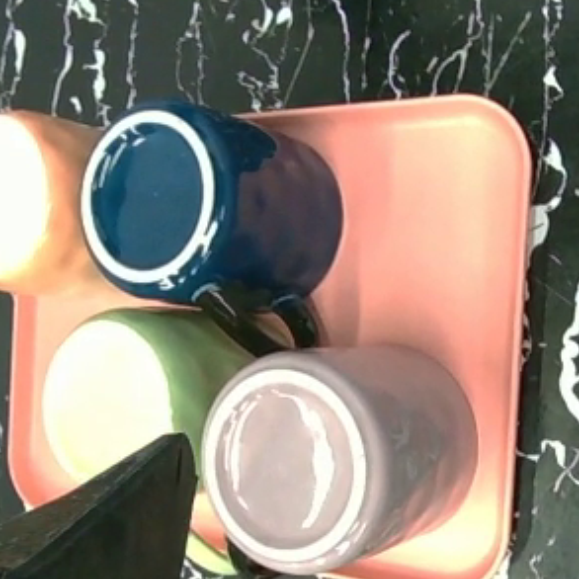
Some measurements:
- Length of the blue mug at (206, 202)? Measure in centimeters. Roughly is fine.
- About 11 cm
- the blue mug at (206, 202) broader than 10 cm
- Nope
